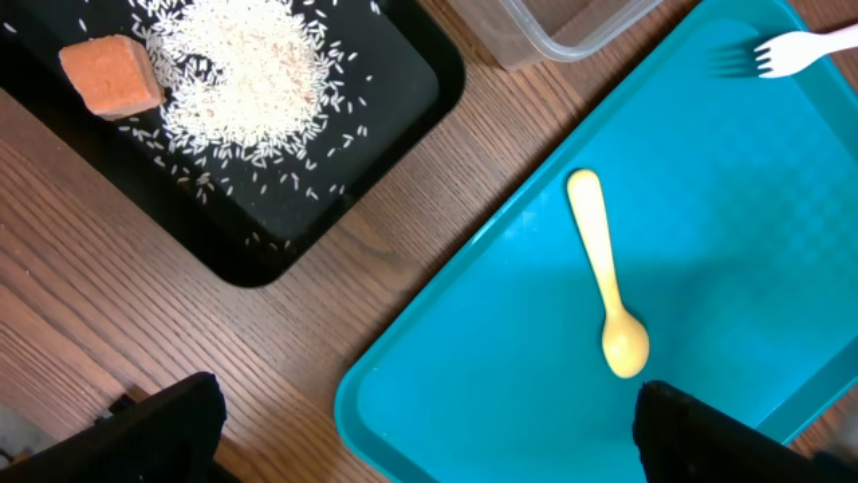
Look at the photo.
Depth-wise, along the approach, the black tray at pixel column 409, row 58 lies in front of the fingers by 223 mm.
Depth-wise, along the approach, the orange cube at pixel column 105, row 62 lies in front of the fingers by 181 mm.
Depth-wise, along the approach, the pale fork at pixel column 794, row 48 lies in front of the fingers by 227 mm.
In the left-right direction, the orange cube at pixel column 105, row 62 is displaced from the claw by 175 mm left.
To reach the pale fork at pixel column 794, row 48, the hand has to go right.
Centering the tool tip on the black tray at pixel column 409, row 58 calls for a sideways translation of 13 mm left.
